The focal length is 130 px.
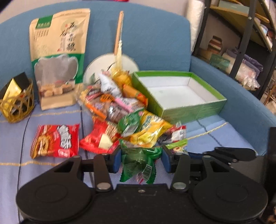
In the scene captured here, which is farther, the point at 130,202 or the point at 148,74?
the point at 148,74

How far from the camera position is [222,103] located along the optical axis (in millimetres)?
381

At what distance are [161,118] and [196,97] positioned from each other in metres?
0.271

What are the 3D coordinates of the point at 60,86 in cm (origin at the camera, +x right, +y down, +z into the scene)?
(-22.1, -8.5, 29.2)

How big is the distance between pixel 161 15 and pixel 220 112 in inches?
17.18

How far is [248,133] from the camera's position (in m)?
0.319

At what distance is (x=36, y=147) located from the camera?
0.612 ft

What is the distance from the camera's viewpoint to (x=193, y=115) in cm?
35.1

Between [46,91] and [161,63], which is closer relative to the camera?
[46,91]

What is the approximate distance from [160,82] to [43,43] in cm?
43.7

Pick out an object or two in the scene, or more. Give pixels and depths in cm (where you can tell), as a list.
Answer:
- red packet (55, 141): 20.9 cm
- tall tan snack bag (58, 57): 26.1 cm
- green wrapped snack (138, 164): 13.5 cm
- gold woven basket (17, 103)
- open green box (179, 93): 49.0 cm
- wooden handle (118, 33): 32.6 cm

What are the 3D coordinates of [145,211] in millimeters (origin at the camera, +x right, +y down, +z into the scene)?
(1, 39, 44)

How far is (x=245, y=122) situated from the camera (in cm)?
32.6

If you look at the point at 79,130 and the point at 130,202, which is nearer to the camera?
the point at 130,202

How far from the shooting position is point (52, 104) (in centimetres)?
30.1

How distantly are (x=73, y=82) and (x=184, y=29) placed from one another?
0.488m

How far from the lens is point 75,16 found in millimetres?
241

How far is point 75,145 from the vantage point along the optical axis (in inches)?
8.80
